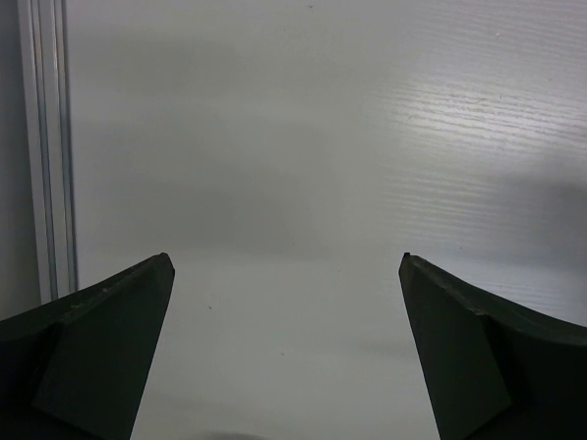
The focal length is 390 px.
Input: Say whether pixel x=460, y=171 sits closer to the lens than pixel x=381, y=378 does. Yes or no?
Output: Yes
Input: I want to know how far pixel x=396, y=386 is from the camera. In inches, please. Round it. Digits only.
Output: 12
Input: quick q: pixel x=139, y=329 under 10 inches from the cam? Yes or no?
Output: Yes
